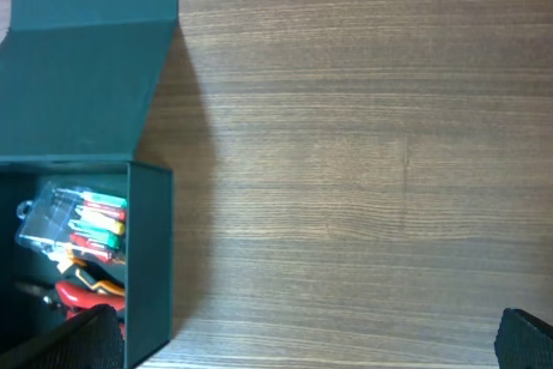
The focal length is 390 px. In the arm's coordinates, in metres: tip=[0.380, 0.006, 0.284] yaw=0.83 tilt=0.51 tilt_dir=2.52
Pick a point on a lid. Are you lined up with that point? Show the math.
Lid: pixel (54, 107)
Going straight down, the gripper lands at: (331, 240)
Gap right in the picture: about -0.265 m
Gap up in the picture: about 0.128 m
Picture right, in the arm's axes = (cos(yaw), sin(yaw)) = (cos(0.83), sin(0.83)) = (0.675, 0.738)
Picture up, in the arm's axes = (-sin(yaw), cos(yaw)) = (-0.738, 0.675)
Move = gap right * picture right + gap up * picture up = -0.265 * (0.675, 0.738) + 0.128 * (-0.738, 0.675) = (-0.273, -0.109) m
New position = tip + move = (0.380, 0.006) + (-0.273, -0.109) = (0.107, -0.103) m
Length of the move = sqrt((-0.273)^2 + (-0.109)^2) = 0.294 m
Lined up (within 0.02 m)? 0.294 >= 0.02, so no
